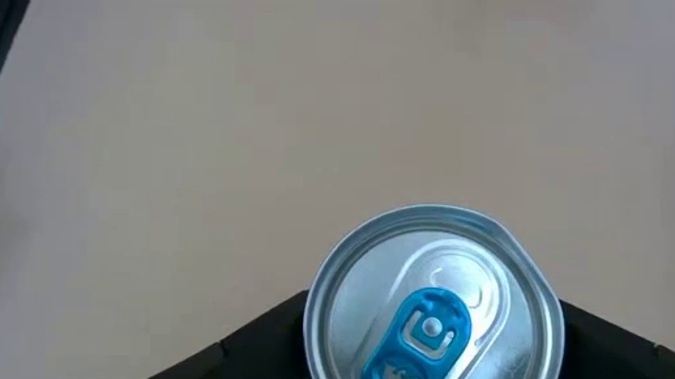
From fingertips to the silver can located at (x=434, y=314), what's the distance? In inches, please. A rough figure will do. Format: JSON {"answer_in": 1}
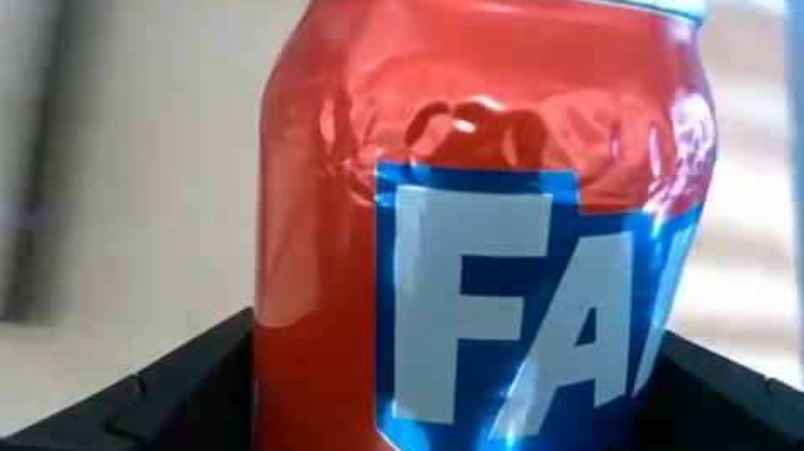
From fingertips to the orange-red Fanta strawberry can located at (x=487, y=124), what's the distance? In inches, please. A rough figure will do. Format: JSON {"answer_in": 2}
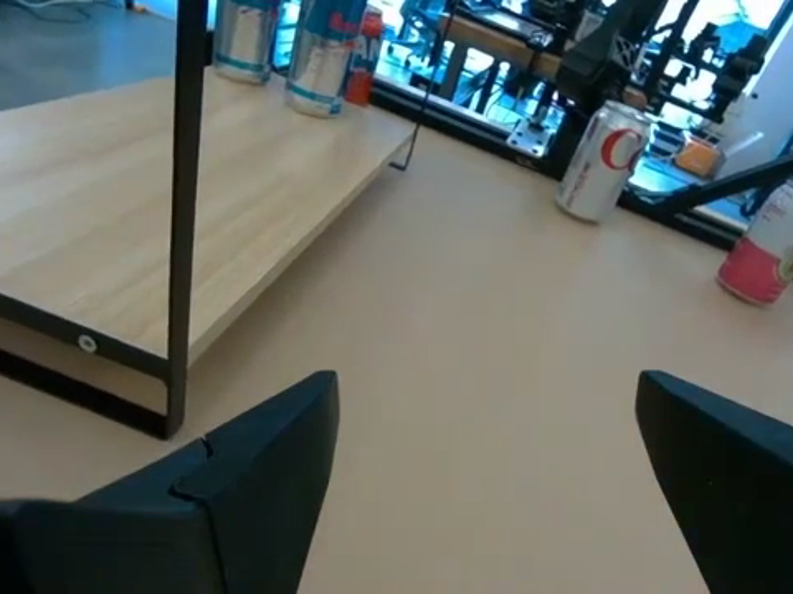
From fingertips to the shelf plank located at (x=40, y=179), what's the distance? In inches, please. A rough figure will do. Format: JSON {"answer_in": 11}
